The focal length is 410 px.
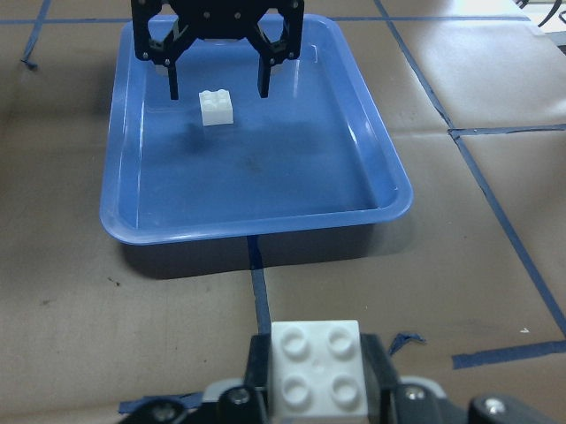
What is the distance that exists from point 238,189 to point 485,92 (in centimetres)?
34.1

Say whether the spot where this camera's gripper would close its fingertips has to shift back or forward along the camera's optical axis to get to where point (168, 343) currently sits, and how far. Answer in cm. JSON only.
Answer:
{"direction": "forward", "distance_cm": 13.8}

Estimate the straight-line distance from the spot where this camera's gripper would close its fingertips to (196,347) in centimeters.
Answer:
16.2

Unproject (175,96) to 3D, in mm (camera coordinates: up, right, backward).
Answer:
(111, -105, -394)

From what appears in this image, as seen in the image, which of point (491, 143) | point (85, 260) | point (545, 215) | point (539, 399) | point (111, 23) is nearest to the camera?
point (539, 399)

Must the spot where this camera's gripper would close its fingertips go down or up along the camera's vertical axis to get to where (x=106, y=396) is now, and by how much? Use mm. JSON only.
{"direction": "down", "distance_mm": 66}

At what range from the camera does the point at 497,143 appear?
45.4 cm

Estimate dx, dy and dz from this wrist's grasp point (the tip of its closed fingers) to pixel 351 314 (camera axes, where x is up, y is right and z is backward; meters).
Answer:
(-0.022, 0.040, -0.161)

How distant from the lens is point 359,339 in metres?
0.15

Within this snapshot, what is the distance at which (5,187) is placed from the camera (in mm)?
374

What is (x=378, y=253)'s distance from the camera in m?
0.36

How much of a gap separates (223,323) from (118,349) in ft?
0.25

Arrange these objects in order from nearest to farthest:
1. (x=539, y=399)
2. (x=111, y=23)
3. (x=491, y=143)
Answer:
(x=539, y=399), (x=491, y=143), (x=111, y=23)

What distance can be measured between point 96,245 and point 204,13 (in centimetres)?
20.8

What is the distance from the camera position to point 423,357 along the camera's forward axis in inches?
11.99

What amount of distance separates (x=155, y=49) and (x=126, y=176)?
0.11 m

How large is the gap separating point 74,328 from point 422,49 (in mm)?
528

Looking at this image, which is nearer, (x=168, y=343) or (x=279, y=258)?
(x=168, y=343)

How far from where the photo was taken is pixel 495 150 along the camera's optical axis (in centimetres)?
44.6

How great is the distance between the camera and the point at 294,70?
0.51 meters

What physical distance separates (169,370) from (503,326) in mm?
256

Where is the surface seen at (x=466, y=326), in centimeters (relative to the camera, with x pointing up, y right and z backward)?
(-9.0, 14.2, -32.1)

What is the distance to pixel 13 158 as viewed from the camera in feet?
1.30

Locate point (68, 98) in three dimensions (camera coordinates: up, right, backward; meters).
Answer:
(0.125, -0.238, -0.453)

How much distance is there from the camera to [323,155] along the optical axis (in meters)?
0.42

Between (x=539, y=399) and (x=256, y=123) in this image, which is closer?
(x=539, y=399)

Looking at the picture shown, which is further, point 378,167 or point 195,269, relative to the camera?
point 378,167
